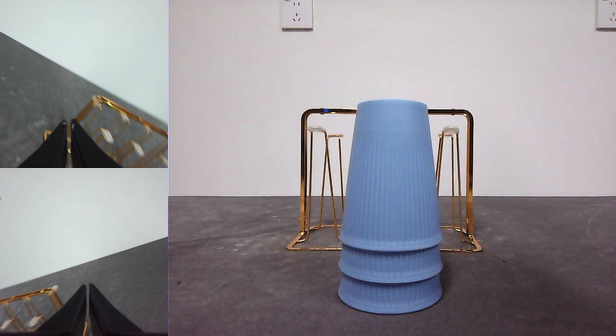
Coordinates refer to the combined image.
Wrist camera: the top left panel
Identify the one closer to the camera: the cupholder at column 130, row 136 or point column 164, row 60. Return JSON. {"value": "cupholder at column 130, row 136"}
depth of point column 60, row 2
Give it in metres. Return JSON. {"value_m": 0.731}
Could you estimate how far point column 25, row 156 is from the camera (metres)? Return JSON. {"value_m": 0.388}
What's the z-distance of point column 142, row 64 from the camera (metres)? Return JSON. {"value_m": 0.928}
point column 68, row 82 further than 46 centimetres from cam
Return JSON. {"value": true}
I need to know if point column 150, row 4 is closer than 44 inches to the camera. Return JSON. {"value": true}
